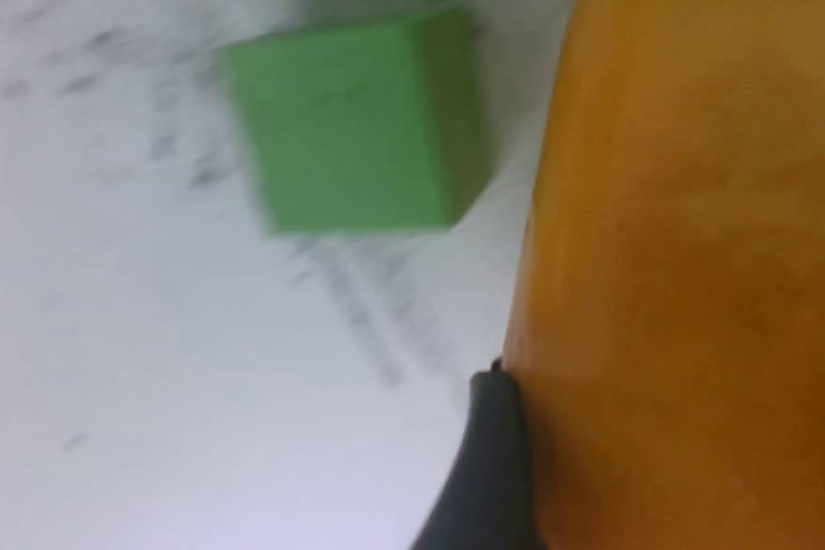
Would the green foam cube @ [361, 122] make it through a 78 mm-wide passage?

Yes

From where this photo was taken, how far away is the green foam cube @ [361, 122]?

Approximately 0.134 m

